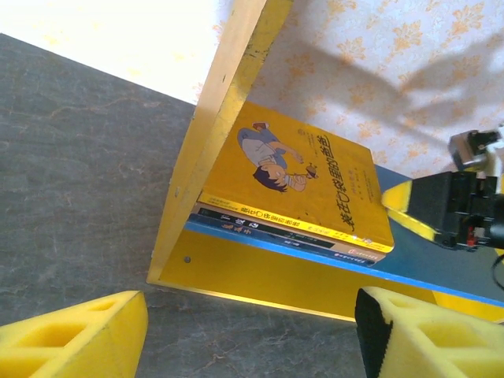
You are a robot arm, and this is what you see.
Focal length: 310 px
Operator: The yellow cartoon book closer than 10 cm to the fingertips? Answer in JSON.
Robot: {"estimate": false}
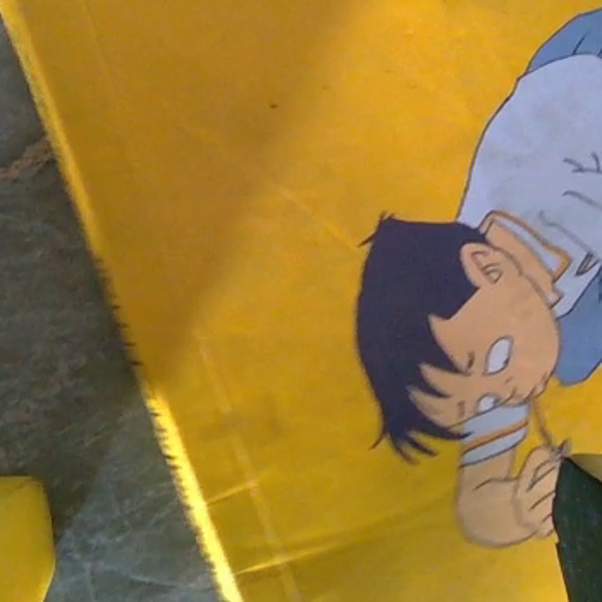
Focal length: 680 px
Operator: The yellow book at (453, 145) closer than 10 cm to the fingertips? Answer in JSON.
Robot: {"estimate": true}
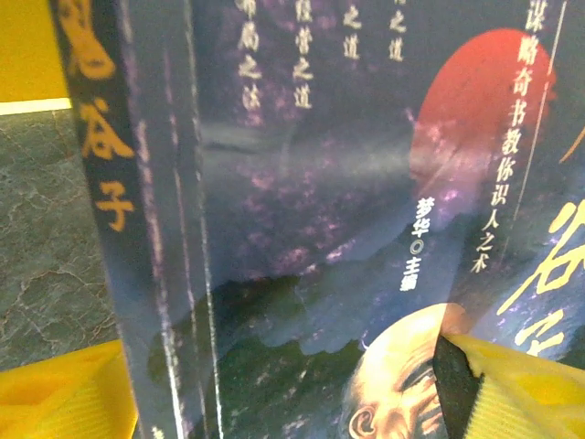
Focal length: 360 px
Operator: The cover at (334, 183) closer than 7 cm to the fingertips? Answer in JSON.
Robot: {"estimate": true}
